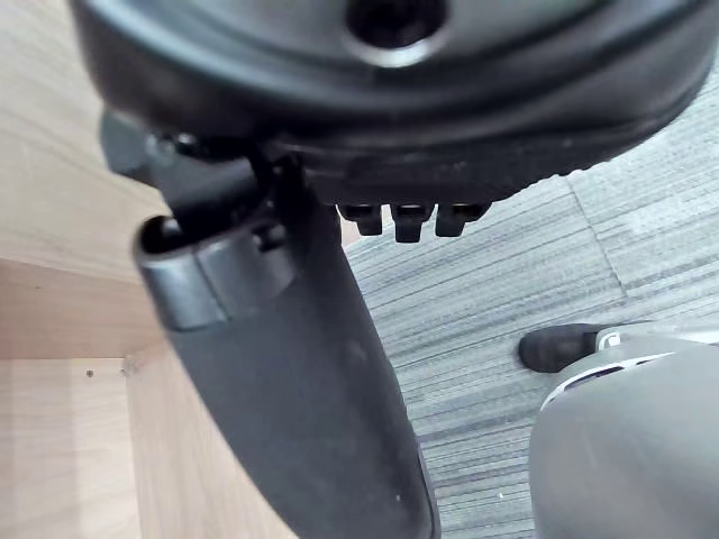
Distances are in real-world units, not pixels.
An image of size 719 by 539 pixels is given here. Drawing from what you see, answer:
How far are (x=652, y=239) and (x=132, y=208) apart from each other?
0.683 m

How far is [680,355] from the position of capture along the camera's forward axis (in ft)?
0.601

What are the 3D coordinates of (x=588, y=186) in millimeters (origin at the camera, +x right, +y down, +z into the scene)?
(359, -141, 554)

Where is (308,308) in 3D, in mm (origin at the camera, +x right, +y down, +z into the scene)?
(-10, 6, 58)

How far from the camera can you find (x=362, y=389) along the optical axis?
2.63 inches

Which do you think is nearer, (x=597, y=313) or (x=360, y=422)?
(x=360, y=422)

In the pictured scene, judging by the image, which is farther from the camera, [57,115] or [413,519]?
[57,115]

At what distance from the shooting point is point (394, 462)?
7.7 centimetres

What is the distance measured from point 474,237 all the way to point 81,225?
0.547 meters

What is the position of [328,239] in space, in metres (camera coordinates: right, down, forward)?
(-0.007, -0.006, 0.065)

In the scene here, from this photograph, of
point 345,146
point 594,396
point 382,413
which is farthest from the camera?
point 594,396

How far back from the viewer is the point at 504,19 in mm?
43

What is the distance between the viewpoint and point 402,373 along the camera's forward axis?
616mm

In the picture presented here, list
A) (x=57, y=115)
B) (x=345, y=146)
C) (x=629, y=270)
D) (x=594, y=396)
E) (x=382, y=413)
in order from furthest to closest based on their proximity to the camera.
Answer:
1. (x=629, y=270)
2. (x=57, y=115)
3. (x=594, y=396)
4. (x=382, y=413)
5. (x=345, y=146)

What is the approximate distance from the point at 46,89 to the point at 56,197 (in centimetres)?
10.4

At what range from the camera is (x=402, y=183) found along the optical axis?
62mm

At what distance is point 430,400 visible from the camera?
591mm

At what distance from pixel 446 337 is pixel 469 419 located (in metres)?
0.137

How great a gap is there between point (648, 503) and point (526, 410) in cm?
46.0

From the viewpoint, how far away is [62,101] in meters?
0.231

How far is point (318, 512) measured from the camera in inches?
2.93

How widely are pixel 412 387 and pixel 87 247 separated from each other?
1.661ft

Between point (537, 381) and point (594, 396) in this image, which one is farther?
point (537, 381)
